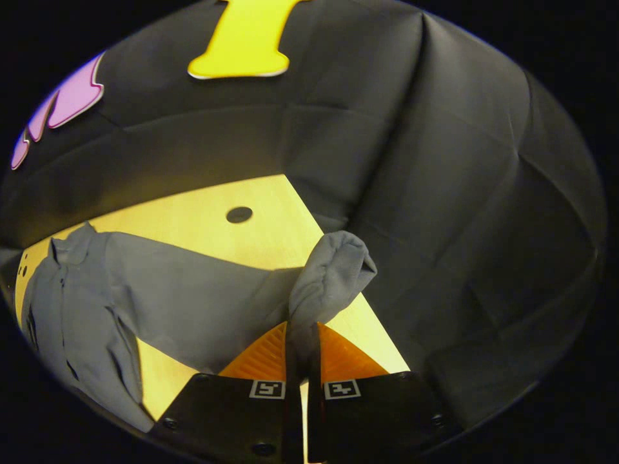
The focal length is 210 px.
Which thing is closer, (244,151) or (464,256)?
(244,151)

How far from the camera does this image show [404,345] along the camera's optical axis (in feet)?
1.77

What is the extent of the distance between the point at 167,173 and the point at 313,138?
0.24m

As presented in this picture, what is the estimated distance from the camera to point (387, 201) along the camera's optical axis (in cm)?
48.2

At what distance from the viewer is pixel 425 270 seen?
18.35 inches

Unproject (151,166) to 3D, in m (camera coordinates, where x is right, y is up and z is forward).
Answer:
(-0.231, 0.113, 0.224)

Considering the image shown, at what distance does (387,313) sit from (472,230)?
376 millimetres

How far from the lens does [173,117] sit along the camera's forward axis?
0.17 m

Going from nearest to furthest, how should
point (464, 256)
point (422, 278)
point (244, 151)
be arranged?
point (244, 151), point (464, 256), point (422, 278)

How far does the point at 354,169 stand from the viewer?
16.90 inches

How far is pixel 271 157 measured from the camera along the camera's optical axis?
0.32 m

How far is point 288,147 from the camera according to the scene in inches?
12.26

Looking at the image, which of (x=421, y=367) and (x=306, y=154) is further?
(x=421, y=367)

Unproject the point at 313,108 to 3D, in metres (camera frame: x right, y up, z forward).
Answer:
(0.009, 0.205, 0.252)

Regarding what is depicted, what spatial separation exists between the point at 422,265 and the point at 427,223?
124 mm

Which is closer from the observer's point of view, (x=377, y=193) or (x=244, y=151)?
(x=244, y=151)

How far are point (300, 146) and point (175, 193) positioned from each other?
23.3 cm

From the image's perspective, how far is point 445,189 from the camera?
379 millimetres

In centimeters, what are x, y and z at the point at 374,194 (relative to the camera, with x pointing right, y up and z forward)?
(16.4, 10.8, 49.7)

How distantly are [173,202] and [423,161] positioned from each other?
507 mm

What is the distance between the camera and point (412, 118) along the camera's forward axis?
0.33 metres

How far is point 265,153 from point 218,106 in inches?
4.95

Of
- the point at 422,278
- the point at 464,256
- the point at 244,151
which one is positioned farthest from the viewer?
the point at 422,278
